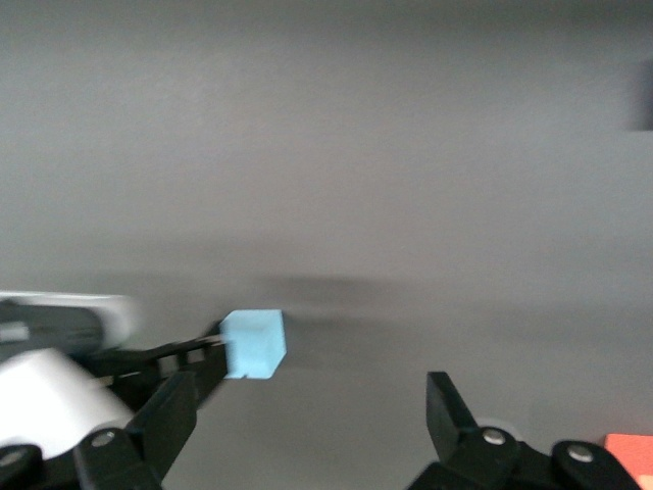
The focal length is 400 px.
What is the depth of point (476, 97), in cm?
39.4
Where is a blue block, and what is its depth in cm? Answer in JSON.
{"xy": [253, 346], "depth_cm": 42.0}
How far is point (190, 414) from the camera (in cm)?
14.8
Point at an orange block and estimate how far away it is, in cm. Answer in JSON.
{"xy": [630, 449], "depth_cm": 43.6}
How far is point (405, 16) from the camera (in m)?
0.387
